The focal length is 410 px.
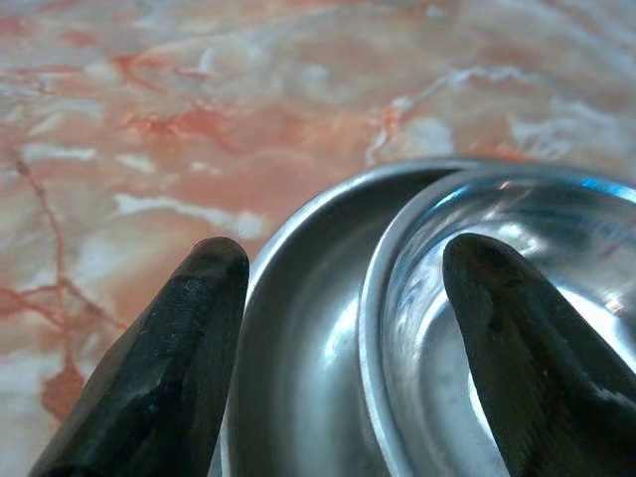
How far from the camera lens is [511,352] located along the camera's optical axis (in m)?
0.07

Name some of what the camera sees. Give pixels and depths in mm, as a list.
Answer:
- bowl (426, 319): 149 mm
- dish (302, 337): 142 mm

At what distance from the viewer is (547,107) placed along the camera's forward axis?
0.866 ft

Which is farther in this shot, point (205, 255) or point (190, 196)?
point (190, 196)

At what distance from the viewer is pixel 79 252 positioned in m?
0.17

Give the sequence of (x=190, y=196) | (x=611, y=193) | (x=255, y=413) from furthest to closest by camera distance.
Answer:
1. (x=190, y=196)
2. (x=611, y=193)
3. (x=255, y=413)

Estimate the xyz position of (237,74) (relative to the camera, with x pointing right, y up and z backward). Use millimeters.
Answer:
(-55, 107, -262)

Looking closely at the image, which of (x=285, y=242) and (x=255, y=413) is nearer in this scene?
(x=255, y=413)

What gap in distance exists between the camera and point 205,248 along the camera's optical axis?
0.09 m

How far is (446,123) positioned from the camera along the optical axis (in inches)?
9.66

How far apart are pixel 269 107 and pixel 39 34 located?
178 mm

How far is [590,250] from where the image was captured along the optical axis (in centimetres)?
15.1

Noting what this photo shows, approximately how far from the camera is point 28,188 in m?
0.19

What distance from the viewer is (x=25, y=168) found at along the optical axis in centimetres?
19.9

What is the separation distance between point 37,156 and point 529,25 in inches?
14.86

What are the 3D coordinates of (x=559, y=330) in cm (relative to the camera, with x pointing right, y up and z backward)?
(3.8, -1.5, -6.4)

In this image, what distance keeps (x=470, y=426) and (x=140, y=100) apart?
0.24 m
